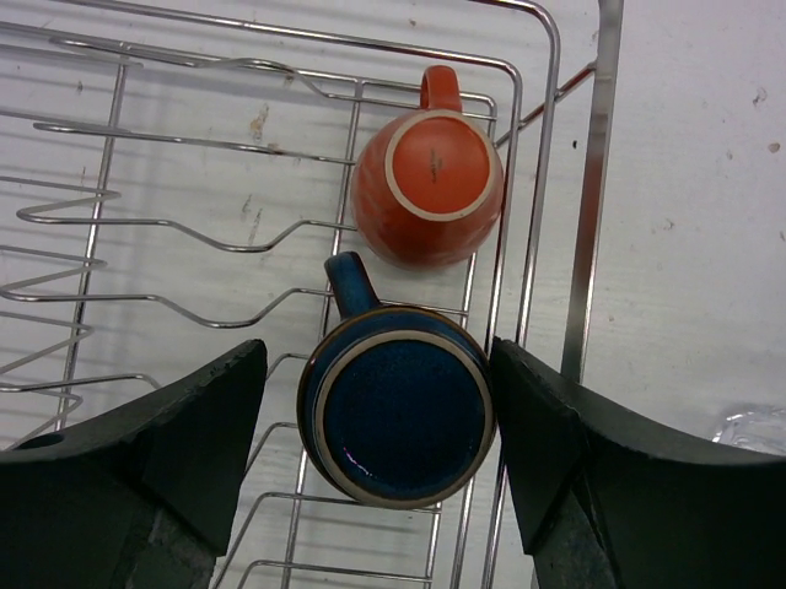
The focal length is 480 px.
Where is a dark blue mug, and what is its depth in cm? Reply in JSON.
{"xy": [397, 416], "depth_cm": 13.2}
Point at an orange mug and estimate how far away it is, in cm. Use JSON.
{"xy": [426, 178], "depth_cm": 15.9}
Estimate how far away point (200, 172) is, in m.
0.24
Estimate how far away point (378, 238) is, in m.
0.18
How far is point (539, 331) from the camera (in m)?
0.24
